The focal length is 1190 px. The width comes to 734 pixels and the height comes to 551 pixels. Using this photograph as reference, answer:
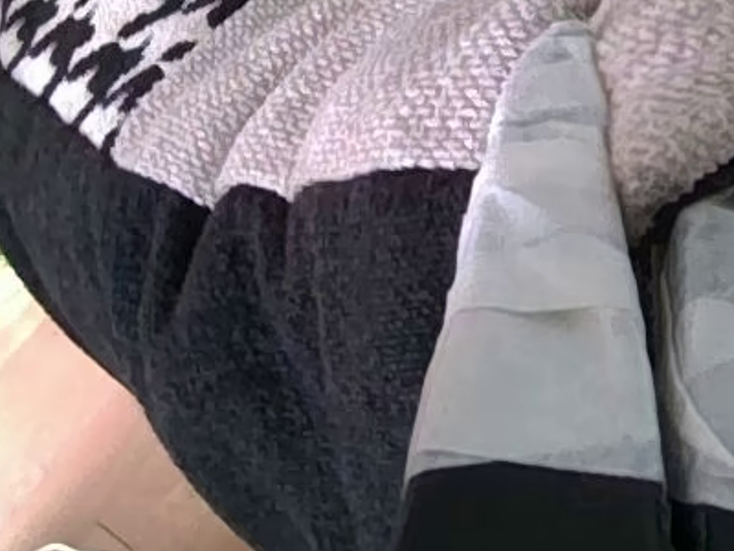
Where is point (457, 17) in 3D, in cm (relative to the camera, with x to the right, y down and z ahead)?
(1.2, -3.4, 15.5)

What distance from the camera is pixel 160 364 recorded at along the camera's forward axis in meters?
0.199

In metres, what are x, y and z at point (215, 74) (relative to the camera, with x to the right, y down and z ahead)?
(-0.024, -0.032, 0.190)

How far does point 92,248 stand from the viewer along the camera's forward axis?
8.77 inches

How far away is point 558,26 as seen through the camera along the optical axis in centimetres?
13.1

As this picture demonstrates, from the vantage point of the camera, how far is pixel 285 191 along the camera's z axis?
6.67 inches

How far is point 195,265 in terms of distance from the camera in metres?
0.188

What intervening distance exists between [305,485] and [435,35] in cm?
6.8

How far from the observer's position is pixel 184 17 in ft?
0.671

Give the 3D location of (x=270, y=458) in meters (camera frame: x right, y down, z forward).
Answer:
(-0.013, 0.026, 0.181)

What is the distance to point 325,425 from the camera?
0.167m

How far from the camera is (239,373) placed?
0.182 meters

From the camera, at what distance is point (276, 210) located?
170 millimetres
